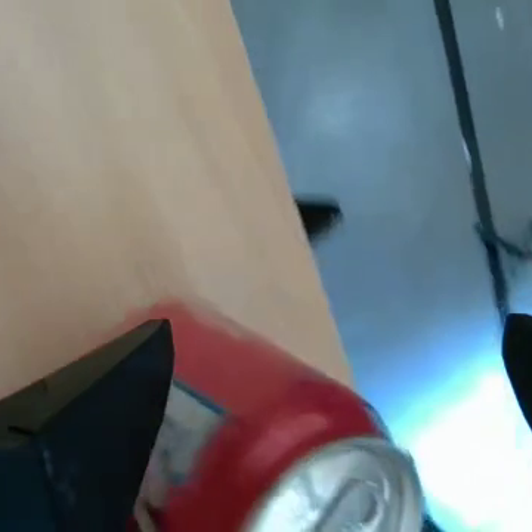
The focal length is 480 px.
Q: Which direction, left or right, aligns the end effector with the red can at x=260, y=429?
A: left
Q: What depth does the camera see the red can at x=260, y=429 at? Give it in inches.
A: 4.6 inches
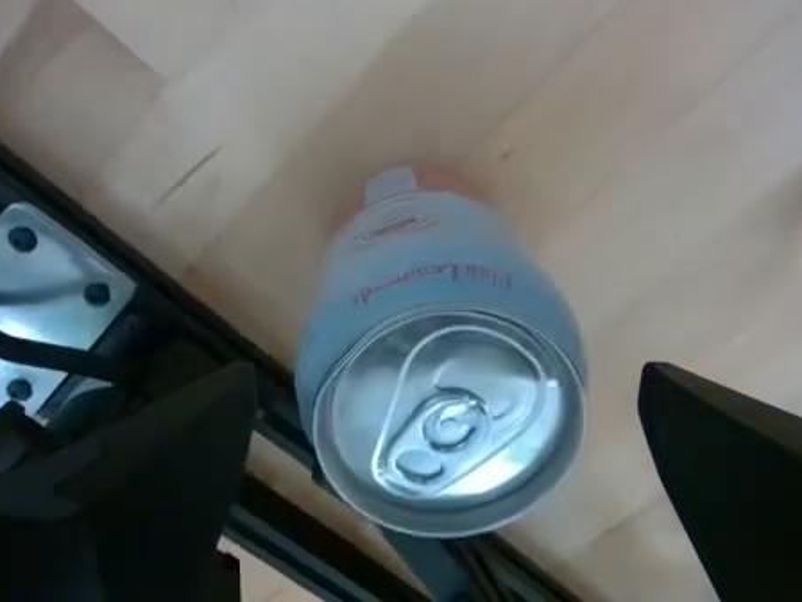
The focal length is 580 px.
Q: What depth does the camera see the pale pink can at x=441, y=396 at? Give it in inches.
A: 4.4 inches
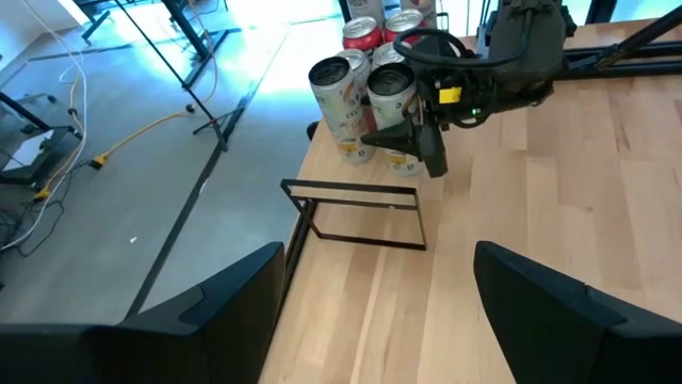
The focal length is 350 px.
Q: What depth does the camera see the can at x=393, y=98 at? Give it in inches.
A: 16.0 inches
